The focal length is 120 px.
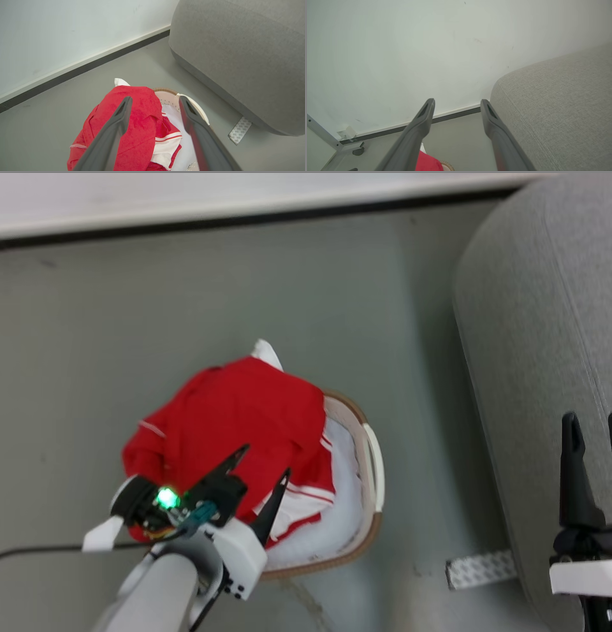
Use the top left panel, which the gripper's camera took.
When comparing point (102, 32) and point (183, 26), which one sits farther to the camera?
point (102, 32)

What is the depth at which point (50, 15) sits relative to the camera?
0.364 metres

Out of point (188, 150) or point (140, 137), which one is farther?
point (188, 150)

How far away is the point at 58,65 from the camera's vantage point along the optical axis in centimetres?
48.5

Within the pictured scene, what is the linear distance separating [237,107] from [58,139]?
2.150 feet

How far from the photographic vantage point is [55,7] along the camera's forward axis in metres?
0.360

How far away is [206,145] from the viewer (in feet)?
0.204

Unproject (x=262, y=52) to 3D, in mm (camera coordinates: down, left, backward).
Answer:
(-90, -261, -267)

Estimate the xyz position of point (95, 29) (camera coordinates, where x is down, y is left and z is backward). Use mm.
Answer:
(-258, 243, -483)

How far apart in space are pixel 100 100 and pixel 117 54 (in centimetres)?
27.5

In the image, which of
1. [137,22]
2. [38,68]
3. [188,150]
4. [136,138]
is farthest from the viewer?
[137,22]

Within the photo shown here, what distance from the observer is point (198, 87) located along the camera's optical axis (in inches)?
21.20

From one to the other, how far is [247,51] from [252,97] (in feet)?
0.453

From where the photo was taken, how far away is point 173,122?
374 millimetres

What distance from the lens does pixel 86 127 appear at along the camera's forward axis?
268 mm

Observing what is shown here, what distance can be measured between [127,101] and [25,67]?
566mm

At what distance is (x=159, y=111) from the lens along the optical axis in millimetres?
319

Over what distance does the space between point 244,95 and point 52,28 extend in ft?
2.229

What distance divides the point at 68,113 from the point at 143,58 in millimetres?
438

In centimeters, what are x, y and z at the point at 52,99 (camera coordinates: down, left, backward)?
(3.9, 44.0, -49.3)

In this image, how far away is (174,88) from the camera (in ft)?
1.749

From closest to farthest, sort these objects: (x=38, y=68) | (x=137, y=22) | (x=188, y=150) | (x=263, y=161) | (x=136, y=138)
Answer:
(x=136, y=138), (x=188, y=150), (x=263, y=161), (x=38, y=68), (x=137, y=22)

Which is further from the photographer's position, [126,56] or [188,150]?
[126,56]
